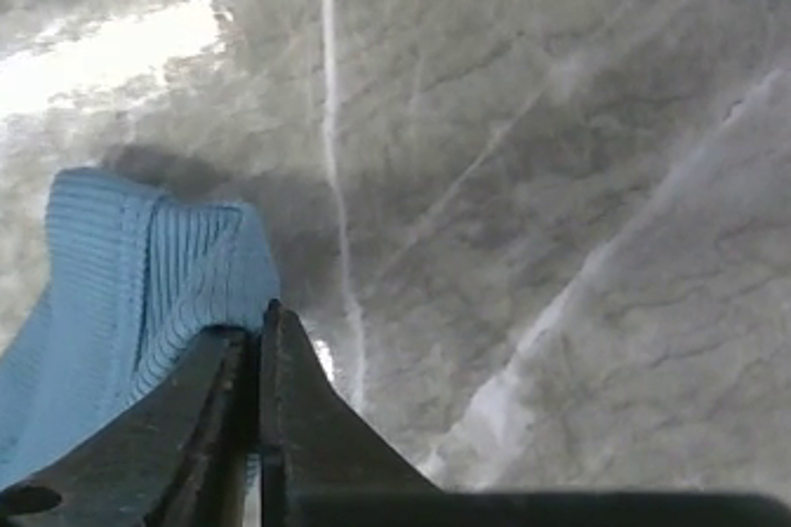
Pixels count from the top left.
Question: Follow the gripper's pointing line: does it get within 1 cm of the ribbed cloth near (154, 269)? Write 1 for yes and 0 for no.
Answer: 0

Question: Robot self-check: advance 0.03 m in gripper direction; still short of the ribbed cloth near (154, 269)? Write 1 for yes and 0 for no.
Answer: 0

